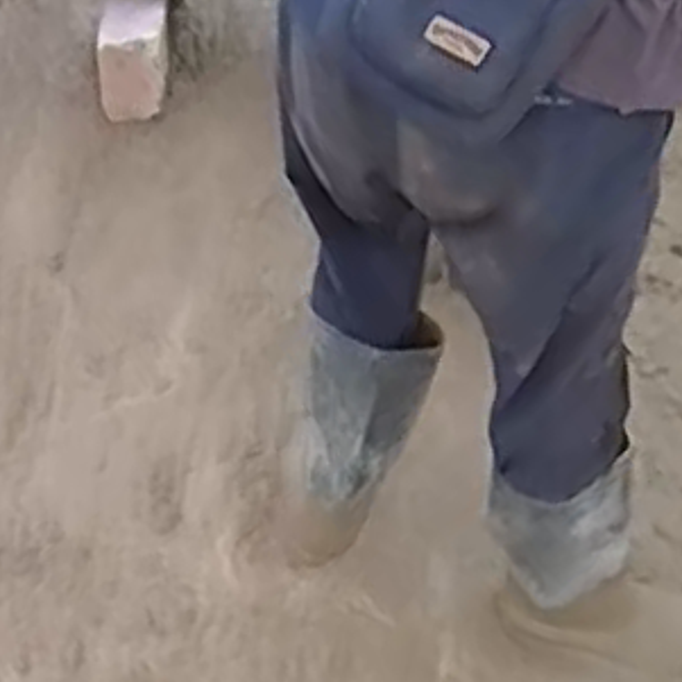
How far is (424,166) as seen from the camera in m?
1.06

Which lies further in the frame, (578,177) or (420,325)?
(420,325)

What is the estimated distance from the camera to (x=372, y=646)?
65.43 inches

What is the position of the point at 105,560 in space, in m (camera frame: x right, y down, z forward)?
(-0.317, 0.296, 1.716)

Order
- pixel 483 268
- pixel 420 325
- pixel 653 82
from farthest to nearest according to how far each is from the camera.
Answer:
pixel 420 325 > pixel 483 268 > pixel 653 82

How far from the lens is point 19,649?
63.43 inches

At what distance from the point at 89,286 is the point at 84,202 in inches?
7.56

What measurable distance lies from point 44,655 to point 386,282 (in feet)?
2.11

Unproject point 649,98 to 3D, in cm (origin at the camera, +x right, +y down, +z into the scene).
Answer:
(23.3, -18.4, 102.1)

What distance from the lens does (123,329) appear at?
2.00 meters

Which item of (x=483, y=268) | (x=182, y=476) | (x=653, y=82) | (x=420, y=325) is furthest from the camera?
(x=182, y=476)

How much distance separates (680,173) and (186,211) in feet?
2.76

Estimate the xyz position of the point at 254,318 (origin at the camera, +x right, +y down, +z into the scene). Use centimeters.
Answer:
(-13.4, -3.5, 200.6)

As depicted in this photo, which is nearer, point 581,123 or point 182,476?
point 581,123

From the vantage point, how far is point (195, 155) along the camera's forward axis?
7.277 ft

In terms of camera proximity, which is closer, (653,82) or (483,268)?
(653,82)

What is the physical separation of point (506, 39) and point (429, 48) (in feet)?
0.18

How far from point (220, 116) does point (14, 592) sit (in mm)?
955

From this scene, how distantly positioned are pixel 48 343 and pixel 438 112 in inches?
43.92

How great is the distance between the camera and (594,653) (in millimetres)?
1643

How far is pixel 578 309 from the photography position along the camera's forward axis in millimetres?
1208

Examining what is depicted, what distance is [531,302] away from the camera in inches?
47.24

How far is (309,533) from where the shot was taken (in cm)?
168.4
